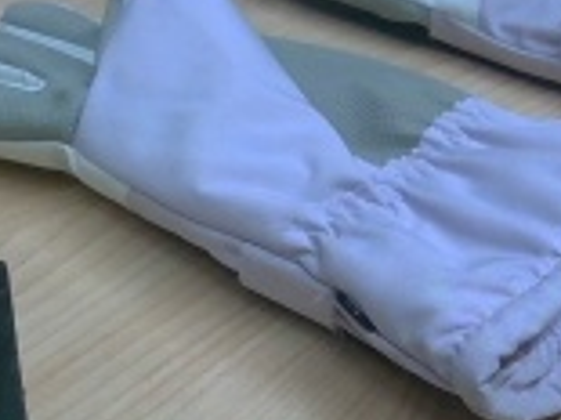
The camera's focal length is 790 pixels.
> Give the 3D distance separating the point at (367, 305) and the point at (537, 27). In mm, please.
194
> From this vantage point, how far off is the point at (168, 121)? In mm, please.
205
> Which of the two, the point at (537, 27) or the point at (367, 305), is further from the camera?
point at (537, 27)
